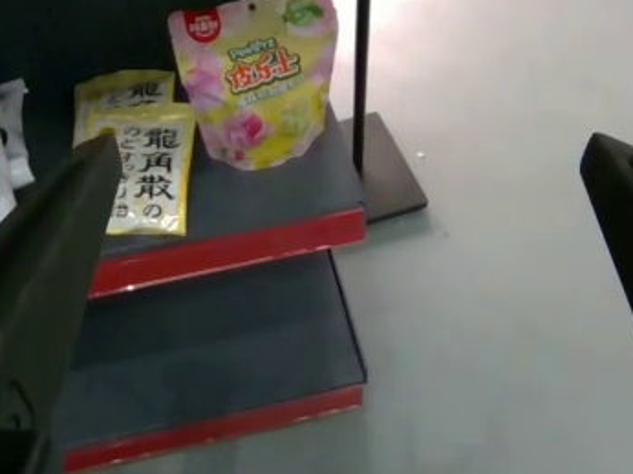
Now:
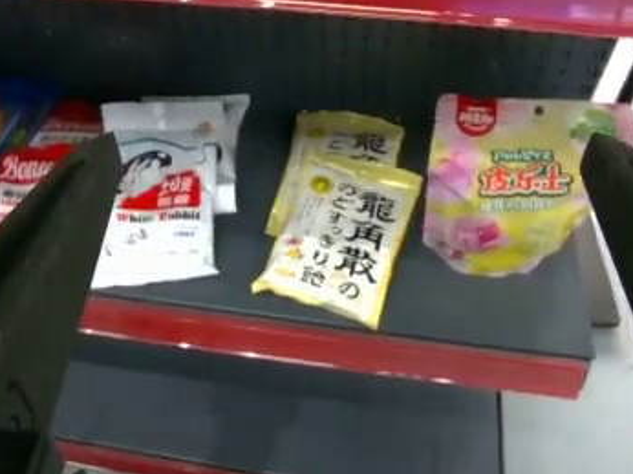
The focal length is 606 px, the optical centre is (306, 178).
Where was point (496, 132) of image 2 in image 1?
[224, 34]
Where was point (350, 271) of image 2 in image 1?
[149, 195]
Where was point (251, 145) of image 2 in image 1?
[42, 127]
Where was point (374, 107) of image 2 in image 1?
[144, 62]
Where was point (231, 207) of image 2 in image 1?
[27, 177]
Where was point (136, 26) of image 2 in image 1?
out of view
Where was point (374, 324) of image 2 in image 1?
[181, 232]
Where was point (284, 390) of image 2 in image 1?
[151, 352]
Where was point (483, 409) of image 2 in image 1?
[330, 304]
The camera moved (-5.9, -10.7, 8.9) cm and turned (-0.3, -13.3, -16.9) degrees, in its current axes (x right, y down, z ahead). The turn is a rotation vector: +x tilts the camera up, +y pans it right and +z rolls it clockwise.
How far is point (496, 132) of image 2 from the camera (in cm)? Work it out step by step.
In image 1: (224, 34)
Lens distortion: small
Without the rotation = (224, 34) rotated by (0.3, 13.3, 16.9) degrees = (410, 33)
Parallax in y = 33 − 132 = -99 px
Pixels from centre = 33 − 178 = -145 px
Depth = (focal length × move down − pixels from centre × move ahead) / parallax = (606 × (-10.7) − (-145) × 8.9) / (-99) = (-6484.2 − (-1290.5)) / (-99) = -5193.7 / (-99) = 52.5 cm
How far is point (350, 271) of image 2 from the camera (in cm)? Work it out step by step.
In image 1: (149, 195)
Lens distortion: small
Without the rotation = (149, 195) rotated by (0.3, 13.3, 16.9) degrees = (293, 167)
Parallax in y = 167 − 271 = -104 px
Pixels from centre = 167 − 178 = -11 px
Depth = (focal length × move down − pixels from centre × move ahead) / parallax = (606 × (-10.7) − (-11) × 8.9) / (-104) = (-6484.2 − (-97.9)) / (-104) = -6386.3 / (-104) = 61.4 cm
